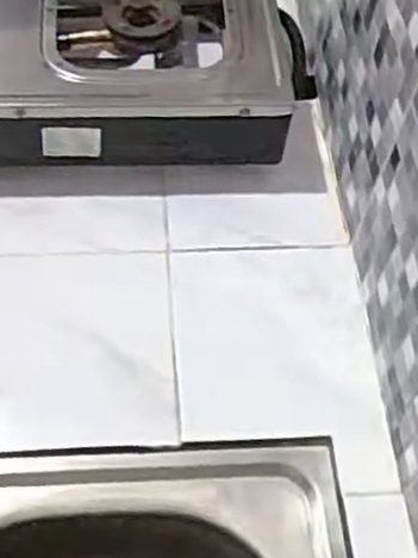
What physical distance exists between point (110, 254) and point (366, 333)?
0.256 metres

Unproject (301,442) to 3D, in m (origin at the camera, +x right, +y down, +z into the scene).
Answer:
(0.080, 0.140, 0.723)

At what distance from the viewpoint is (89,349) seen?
2.446 feet

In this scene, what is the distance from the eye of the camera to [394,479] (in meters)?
0.710

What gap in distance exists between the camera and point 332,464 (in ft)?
2.348

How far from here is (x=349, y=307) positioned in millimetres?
795

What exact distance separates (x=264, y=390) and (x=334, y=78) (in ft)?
1.159

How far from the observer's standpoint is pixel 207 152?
81.6 centimetres

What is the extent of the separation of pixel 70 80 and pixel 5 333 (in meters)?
0.247

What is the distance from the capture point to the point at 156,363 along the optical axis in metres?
0.747

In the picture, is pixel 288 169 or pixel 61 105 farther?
pixel 288 169

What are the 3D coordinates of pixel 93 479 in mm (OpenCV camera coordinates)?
(-97, 166, 696)

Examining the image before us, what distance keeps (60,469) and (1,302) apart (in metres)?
0.166

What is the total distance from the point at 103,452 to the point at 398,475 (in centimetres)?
25.0

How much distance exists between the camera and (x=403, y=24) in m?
0.658

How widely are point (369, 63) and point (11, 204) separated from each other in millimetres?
383

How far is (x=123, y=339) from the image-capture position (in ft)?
2.471

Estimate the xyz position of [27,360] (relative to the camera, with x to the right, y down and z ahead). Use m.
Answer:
(-0.162, 0.072, 0.731)

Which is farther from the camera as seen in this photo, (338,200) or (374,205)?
(338,200)

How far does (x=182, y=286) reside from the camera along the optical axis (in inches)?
31.24
